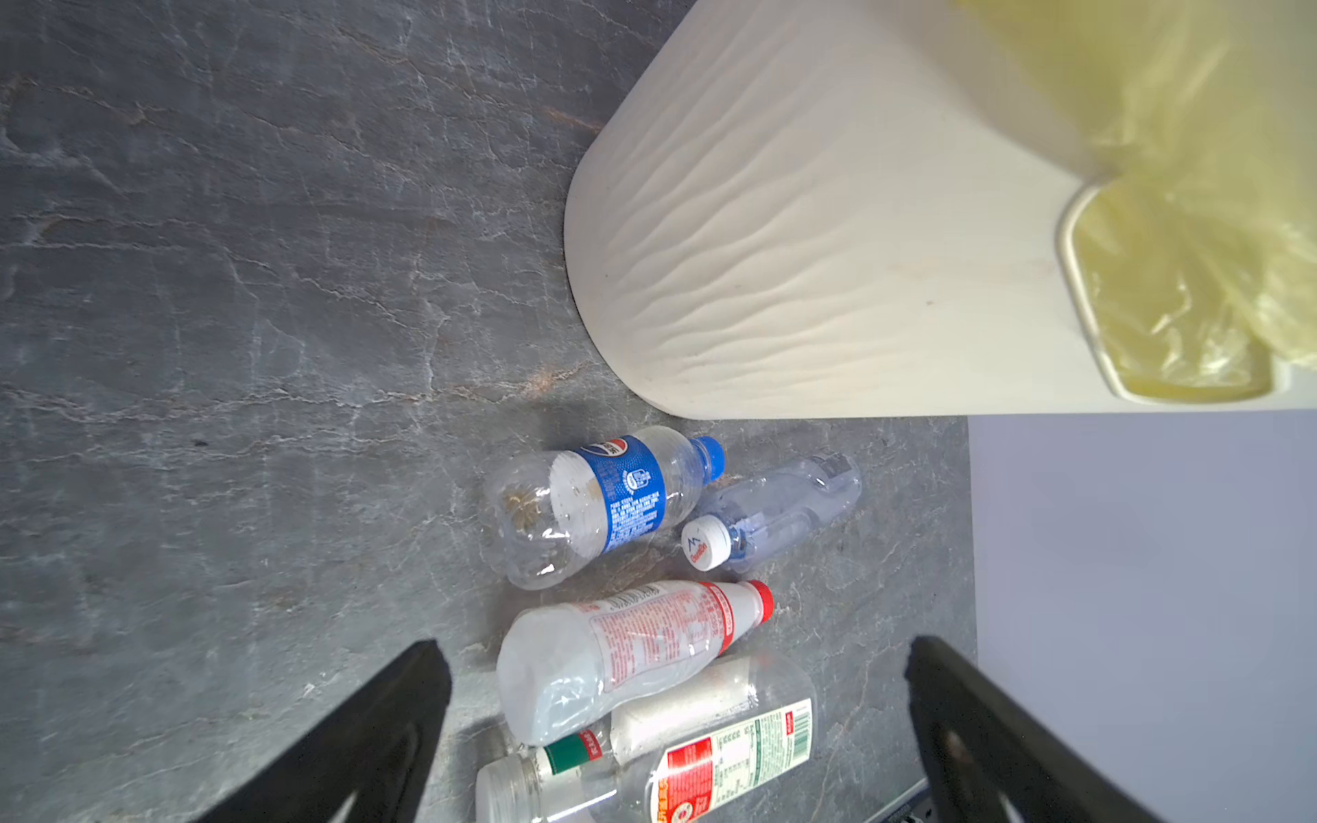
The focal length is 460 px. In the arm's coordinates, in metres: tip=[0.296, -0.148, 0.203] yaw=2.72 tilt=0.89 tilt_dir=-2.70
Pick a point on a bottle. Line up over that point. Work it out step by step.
Bottle: at (578, 501)
Spot straight below the gripper: (428, 563)
Offset right in the image ~ 0.050 m
Offset up in the image ~ 0.029 m
Image right, in the arm's axes = (cos(yaw), sin(yaw)) = (cos(2.72), sin(2.72)) = (-0.912, 0.409)
Image up, in the arm's axes = (-sin(yaw), cos(yaw)) = (-0.409, -0.912)
Move = offset right * image right + offset up * image up = 0.050 * (-0.912, 0.409) + 0.029 * (-0.409, -0.912) = (-0.057, -0.006) m
Goal = tip + move = (0.296, -0.148) + (-0.057, -0.006) = (0.239, -0.154) m
Distance to move = sqrt((-0.057)**2 + (-0.006)**2) = 0.057 m
Already lined up (within 0.02 m)? 0.057 >= 0.02, so no
